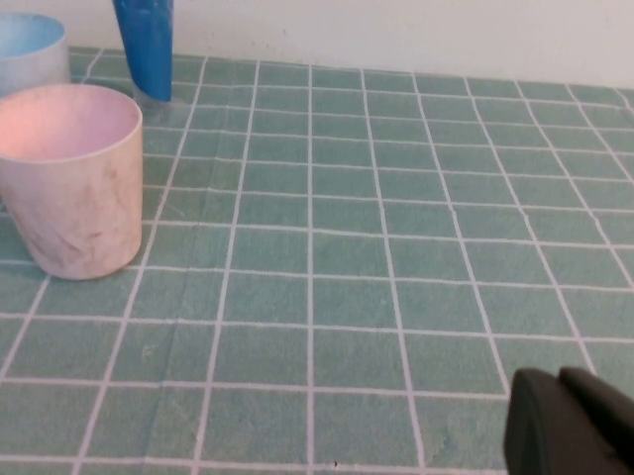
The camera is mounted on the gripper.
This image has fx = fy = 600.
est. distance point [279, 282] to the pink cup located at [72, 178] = 120 mm.
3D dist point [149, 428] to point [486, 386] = 156 mm.
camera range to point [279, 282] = 328 mm.
